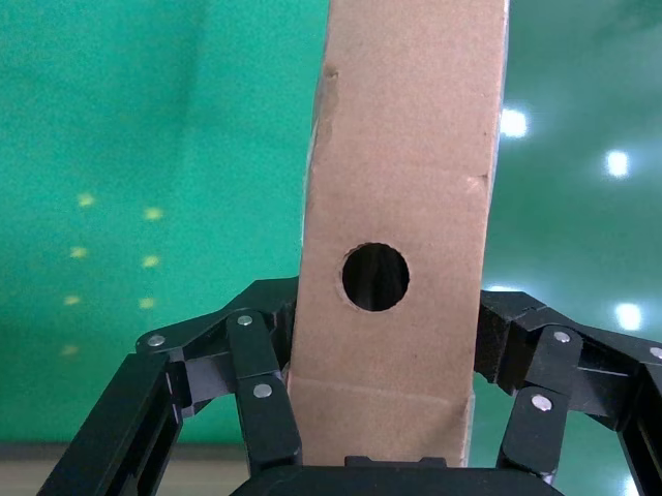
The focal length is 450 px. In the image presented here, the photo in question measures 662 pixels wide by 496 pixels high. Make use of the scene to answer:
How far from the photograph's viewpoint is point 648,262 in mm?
775

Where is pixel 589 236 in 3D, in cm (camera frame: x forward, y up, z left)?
(73.8, 2.0, -43.2)

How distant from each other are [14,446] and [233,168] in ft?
1.19

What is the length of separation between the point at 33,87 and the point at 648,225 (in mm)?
943

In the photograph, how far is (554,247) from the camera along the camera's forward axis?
709 millimetres

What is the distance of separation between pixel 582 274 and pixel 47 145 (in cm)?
76.7

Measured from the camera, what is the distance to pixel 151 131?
0.53 m

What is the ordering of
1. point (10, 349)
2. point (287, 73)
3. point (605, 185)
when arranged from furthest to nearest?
1. point (605, 185)
2. point (287, 73)
3. point (10, 349)

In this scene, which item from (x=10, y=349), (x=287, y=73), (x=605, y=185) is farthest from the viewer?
(x=605, y=185)

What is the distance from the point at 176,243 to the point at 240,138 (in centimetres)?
15.1

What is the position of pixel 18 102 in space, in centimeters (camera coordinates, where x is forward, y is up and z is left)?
(48.7, 15.4, 33.1)

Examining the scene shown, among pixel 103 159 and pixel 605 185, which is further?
pixel 605 185

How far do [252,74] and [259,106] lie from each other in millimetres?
43

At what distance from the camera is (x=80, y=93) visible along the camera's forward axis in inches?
19.98

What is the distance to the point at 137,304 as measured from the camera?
1.625ft

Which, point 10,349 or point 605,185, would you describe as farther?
point 605,185

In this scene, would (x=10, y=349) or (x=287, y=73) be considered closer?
(x=10, y=349)

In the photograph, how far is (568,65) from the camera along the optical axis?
781mm

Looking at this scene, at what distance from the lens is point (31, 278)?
467mm

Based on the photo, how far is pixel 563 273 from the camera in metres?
0.71

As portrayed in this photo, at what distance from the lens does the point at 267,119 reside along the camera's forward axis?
0.58 meters

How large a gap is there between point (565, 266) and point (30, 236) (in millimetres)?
729

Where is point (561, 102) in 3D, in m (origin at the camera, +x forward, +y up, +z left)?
(0.761, 0.250, -0.396)
